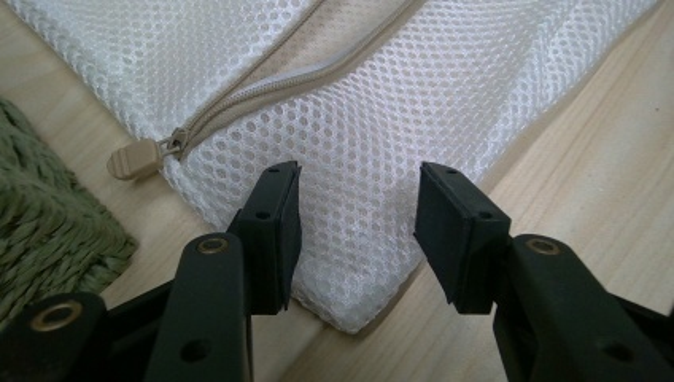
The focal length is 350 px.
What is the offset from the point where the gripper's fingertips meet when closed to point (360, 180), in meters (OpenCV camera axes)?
(-0.002, -0.005, 0.000)

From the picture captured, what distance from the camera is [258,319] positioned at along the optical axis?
0.103 m

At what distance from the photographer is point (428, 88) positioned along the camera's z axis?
0.127 m

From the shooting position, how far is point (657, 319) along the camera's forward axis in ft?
0.201

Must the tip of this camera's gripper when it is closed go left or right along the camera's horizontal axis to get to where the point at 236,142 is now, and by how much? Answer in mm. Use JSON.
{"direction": "left", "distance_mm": 41}

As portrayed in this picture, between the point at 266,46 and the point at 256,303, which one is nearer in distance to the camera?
the point at 256,303

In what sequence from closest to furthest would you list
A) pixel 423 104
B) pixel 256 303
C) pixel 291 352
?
pixel 256 303 < pixel 291 352 < pixel 423 104

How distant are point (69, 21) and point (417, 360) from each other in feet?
0.569

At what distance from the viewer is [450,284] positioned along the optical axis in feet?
0.259

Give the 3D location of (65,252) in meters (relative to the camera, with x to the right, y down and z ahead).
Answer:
(-0.069, 0.015, 0.087)

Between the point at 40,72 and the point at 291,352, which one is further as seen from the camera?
the point at 40,72

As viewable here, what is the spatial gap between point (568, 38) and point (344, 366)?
143 millimetres

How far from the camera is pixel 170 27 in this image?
0.426 feet

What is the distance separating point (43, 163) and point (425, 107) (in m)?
0.124

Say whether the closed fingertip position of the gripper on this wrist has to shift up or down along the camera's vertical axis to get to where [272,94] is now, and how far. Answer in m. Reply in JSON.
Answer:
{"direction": "up", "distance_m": 0.034}

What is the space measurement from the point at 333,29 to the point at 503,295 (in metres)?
0.114

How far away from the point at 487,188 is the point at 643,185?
0.057m

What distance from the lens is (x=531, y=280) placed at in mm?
62

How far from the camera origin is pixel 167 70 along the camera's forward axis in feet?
0.406

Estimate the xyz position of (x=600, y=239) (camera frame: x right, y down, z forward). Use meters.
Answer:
(0.088, 0.016, 0.114)

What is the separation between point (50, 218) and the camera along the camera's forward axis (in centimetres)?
7.8

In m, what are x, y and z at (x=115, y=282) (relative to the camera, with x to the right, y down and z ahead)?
(-0.069, 0.028, 0.106)

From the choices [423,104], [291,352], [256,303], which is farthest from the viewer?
[423,104]

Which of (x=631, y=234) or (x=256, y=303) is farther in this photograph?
(x=631, y=234)

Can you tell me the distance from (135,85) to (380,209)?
0.320ft

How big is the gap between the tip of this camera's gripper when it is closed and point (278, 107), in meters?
0.041

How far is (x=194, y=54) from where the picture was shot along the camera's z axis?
4.92 inches
